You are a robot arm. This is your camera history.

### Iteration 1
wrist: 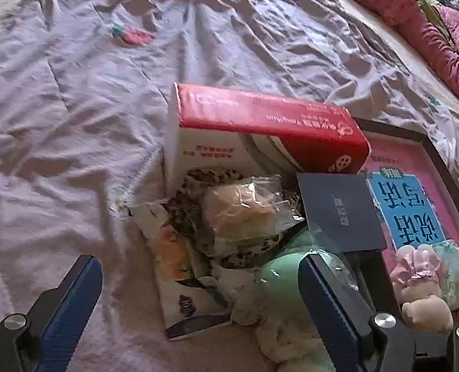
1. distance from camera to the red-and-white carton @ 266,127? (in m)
0.242 meters

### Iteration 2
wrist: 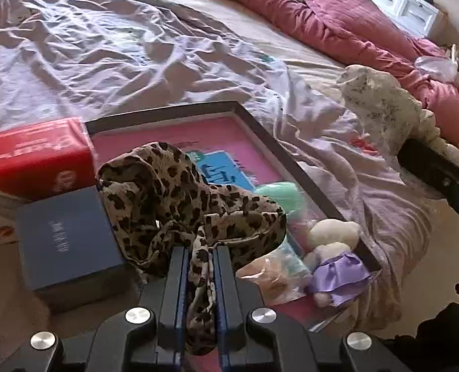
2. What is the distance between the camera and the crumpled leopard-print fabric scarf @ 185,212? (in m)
0.129 meters
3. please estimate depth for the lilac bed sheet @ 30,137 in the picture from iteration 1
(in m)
0.256 meters
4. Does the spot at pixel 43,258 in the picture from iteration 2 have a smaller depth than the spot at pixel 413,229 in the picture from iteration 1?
Yes
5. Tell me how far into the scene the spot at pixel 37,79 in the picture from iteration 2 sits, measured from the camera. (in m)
0.403 meters
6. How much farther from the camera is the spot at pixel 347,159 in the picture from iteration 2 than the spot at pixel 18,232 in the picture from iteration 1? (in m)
0.262 meters
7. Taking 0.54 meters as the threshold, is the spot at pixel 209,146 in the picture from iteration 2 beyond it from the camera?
No
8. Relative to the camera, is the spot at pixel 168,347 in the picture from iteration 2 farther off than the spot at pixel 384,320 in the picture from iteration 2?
No
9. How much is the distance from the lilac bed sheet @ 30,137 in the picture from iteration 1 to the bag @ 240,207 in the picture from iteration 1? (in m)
0.221 meters
